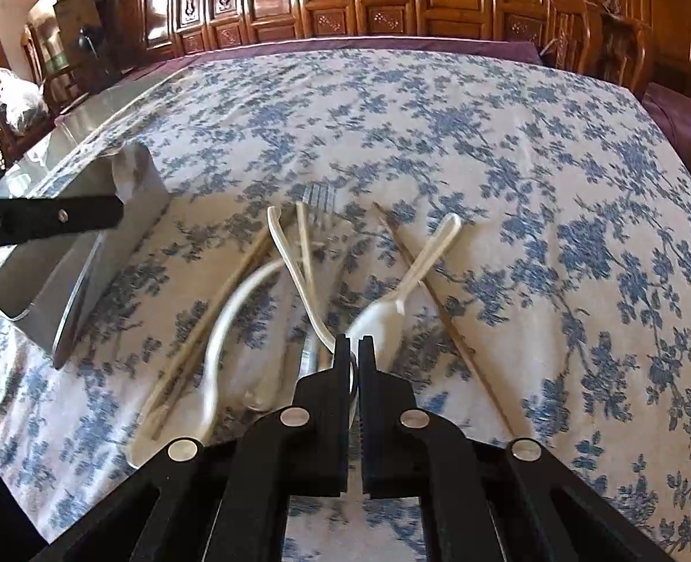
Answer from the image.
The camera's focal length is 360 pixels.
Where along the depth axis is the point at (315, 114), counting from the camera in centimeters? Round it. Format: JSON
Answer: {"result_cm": 41}
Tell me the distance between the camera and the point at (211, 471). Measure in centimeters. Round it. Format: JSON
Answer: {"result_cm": 7}
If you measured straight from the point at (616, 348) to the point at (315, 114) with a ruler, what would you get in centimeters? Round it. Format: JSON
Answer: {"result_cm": 40}
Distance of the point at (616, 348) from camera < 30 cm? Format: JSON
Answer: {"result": true}
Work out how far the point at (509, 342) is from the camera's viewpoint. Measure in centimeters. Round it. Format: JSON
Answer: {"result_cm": 20}
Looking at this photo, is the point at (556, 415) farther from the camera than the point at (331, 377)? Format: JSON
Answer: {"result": true}
